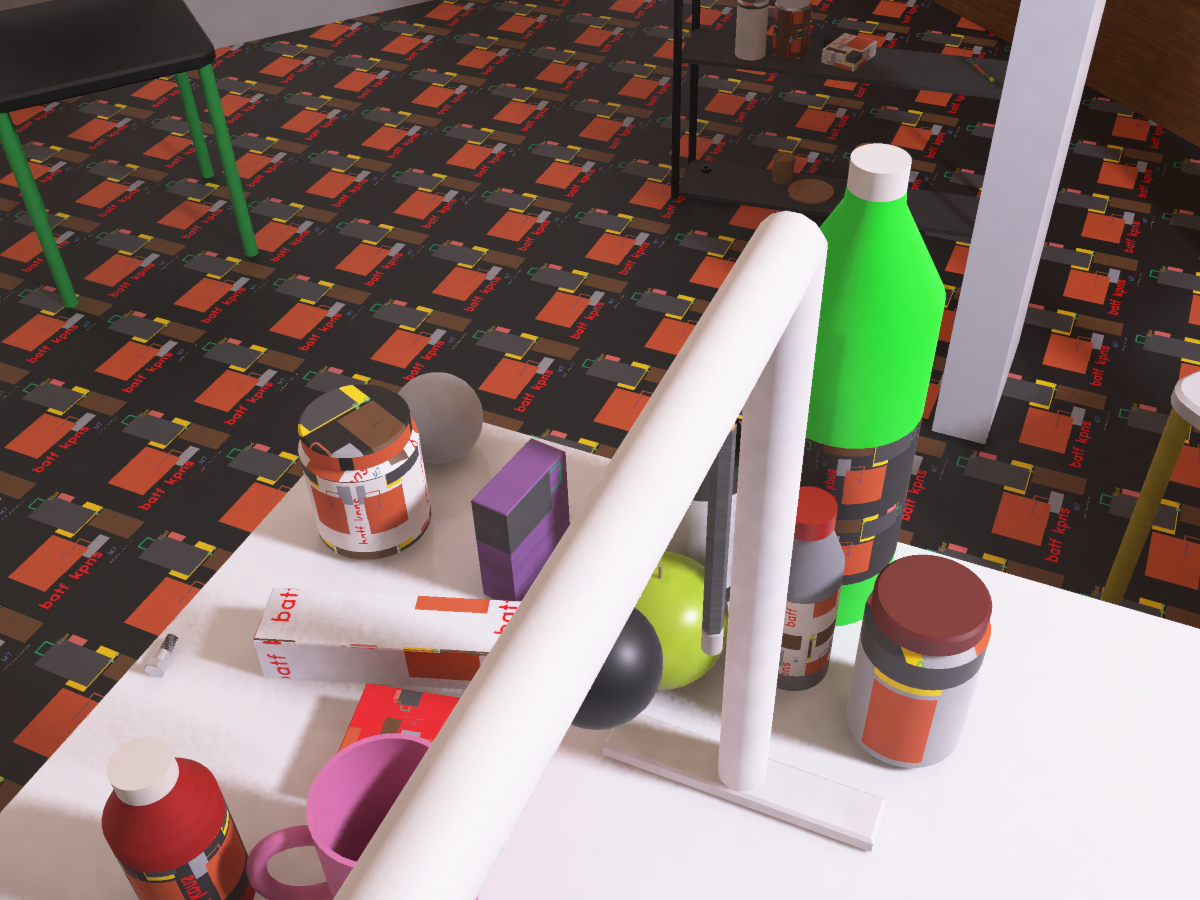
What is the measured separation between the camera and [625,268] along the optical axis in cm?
259.5

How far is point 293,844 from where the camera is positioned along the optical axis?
601 millimetres

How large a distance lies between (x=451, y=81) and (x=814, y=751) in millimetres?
2825

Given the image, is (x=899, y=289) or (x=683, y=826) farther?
(x=683, y=826)

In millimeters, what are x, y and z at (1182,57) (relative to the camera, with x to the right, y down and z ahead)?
(1350, -909, 2866)

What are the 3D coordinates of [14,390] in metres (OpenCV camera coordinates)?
(-1.110, -0.113, 2.346)

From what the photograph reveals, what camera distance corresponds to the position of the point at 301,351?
7.915 ft

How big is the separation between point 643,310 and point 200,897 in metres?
1.950

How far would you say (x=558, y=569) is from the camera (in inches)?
13.01

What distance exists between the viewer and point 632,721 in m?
0.730

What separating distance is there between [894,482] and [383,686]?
32.4 cm

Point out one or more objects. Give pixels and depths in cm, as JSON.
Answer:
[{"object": "jar", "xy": [364, 471], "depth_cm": 79.1}, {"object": "box", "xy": [378, 637], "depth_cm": 75.1}]

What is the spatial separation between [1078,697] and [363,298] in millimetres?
2004

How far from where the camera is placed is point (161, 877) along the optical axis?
0.602 m

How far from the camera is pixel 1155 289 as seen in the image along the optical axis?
2.492 meters

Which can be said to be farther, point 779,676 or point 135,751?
point 779,676

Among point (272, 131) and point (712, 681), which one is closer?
point (712, 681)

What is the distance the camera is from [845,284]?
634mm
